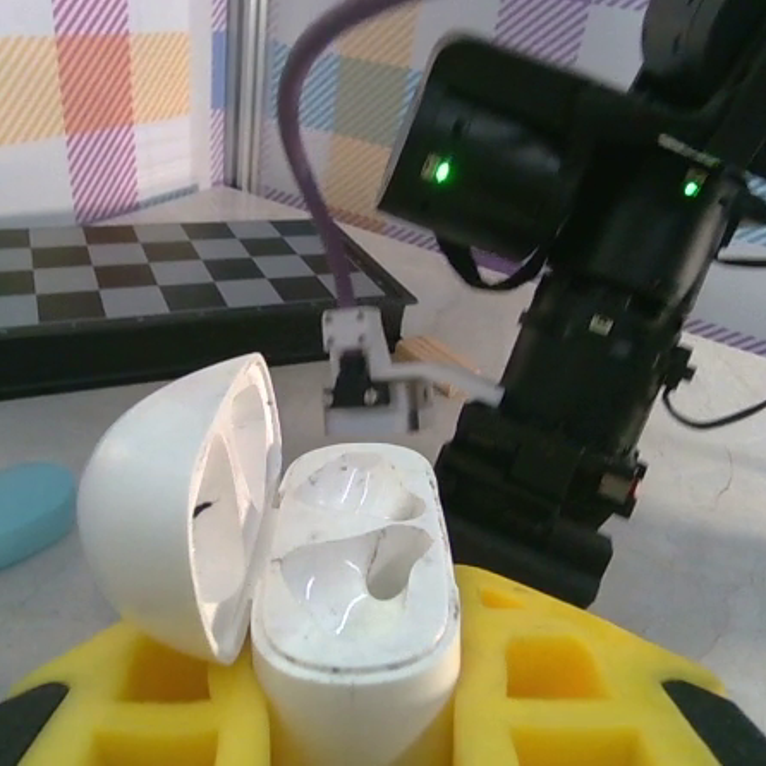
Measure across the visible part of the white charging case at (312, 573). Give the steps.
True size: about 4.0 cm
Endpoints: (132, 409), (448, 697)
Apparent size = sqrt((448 - 132)^2 + (697 - 409)^2) = 428 px
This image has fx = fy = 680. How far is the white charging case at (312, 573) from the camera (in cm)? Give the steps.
Distance from the camera = focal length * true size / apparent size = 680 * 4.0 / 428 = 6.4 cm
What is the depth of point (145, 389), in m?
0.435
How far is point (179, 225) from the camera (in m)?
0.575
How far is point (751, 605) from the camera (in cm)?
34.0
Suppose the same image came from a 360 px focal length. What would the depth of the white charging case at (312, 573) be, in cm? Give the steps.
Distance from the camera = focal length * true size / apparent size = 360 * 4.0 / 428 = 3.4 cm
